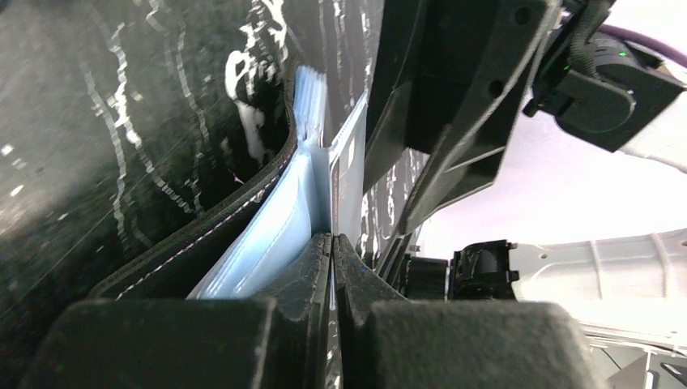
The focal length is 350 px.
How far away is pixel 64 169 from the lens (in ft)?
0.29

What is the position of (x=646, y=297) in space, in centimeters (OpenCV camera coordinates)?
(31.5, 10.2, 35.2)

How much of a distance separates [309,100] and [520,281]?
14.26 inches

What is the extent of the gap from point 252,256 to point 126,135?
53mm

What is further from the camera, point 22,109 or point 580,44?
point 580,44

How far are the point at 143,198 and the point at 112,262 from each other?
0.069 ft

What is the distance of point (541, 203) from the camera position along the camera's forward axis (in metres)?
0.66

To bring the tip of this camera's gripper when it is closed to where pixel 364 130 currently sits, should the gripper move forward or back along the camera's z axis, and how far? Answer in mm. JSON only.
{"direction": "forward", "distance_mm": 20}

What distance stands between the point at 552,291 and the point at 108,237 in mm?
428

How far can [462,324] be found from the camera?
32 millimetres

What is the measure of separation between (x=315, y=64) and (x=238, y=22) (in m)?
0.08

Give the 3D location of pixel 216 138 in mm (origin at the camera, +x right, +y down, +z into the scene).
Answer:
(-48, -24, 138)

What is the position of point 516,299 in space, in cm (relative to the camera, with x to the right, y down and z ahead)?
(20.5, 11.6, 39.7)

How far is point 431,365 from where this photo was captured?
0.03 m

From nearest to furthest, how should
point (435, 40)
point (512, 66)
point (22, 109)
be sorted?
1. point (22, 109)
2. point (512, 66)
3. point (435, 40)

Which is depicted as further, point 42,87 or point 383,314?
point 42,87

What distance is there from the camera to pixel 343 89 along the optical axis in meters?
0.27

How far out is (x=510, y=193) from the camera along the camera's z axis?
2.218 ft

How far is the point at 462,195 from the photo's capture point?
19.9 cm

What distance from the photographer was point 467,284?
421 mm

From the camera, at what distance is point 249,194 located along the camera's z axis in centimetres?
10.8

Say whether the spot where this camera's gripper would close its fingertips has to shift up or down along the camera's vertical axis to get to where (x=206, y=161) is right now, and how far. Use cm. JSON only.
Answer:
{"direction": "up", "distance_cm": 3.2}

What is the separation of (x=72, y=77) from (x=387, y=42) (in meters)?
0.15

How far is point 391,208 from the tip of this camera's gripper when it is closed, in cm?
28.8

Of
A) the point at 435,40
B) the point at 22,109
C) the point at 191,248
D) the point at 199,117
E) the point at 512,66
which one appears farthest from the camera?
the point at 435,40

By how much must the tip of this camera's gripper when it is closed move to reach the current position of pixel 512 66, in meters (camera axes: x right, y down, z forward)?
(0.082, -0.077, 0.009)

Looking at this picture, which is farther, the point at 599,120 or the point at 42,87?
the point at 599,120
